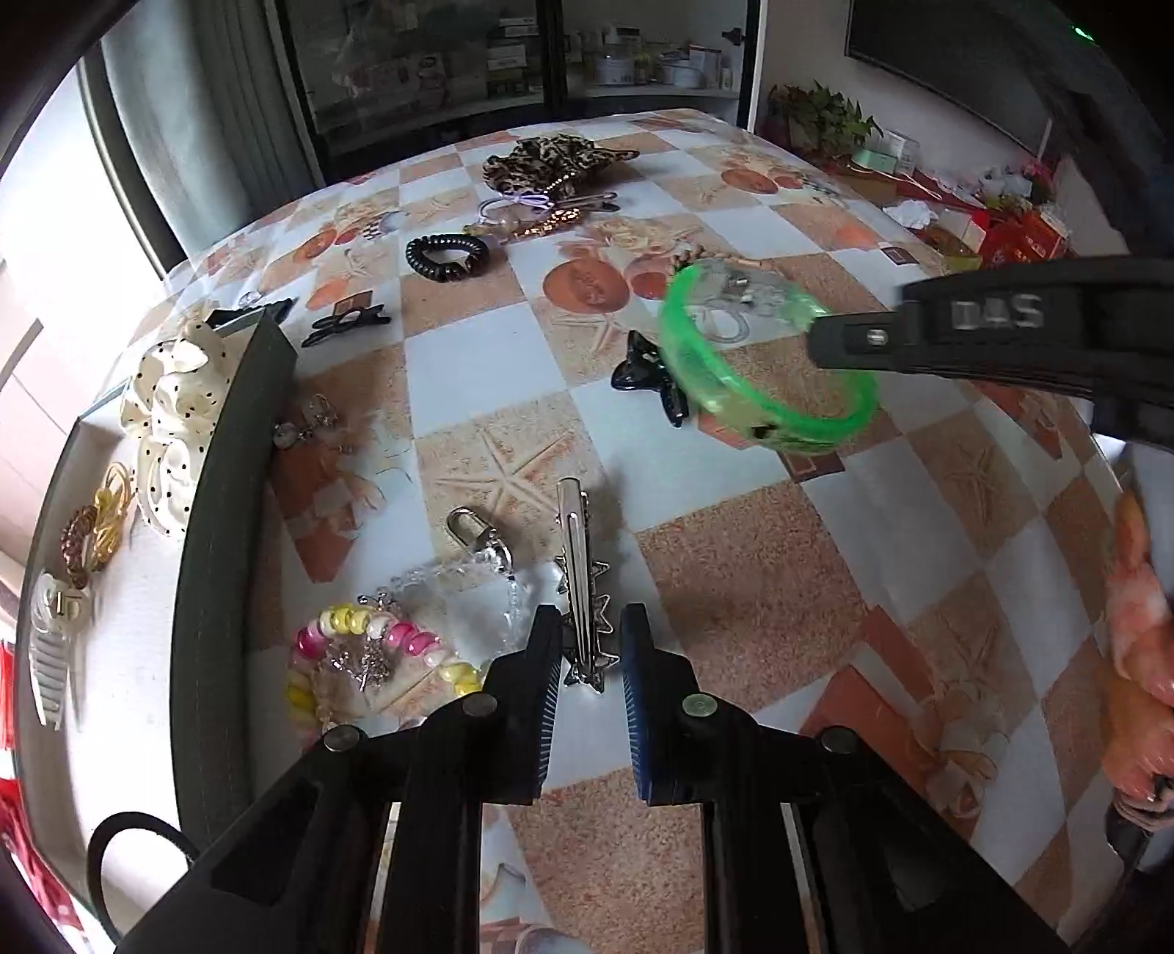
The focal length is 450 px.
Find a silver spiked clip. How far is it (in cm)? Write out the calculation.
Pixel: (585, 617)
Edge pixels: (575, 478), (593, 687)
Size in pixels = √((593 - 575)² + (687 - 478)²) = 210 px
True size ≈ 6.3 cm
Depth = focal length × true size / size in pixels = 450 × 6.3 / 210 = 13.5 cm
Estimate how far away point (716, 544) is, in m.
0.140
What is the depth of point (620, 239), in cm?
23.3
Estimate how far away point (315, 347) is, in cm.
20.0
